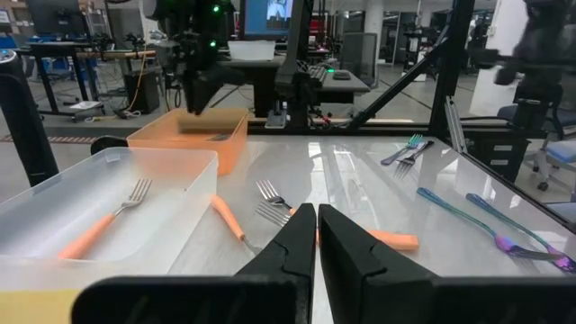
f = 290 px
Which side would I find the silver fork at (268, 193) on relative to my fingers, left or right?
left
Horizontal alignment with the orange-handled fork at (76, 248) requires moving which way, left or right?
left
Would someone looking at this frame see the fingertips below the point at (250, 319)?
no
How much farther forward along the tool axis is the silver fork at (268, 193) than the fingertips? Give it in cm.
approximately 34.6 centimeters
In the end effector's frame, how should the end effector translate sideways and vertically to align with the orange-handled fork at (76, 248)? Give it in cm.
24.8 centimeters left, 14.2 centimeters down
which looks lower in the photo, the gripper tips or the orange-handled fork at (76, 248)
the orange-handled fork at (76, 248)
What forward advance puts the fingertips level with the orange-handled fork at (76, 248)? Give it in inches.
approximately 6.8 inches
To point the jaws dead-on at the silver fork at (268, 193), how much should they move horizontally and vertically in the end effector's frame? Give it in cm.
4.8 centimeters left, 15.6 centimeters down
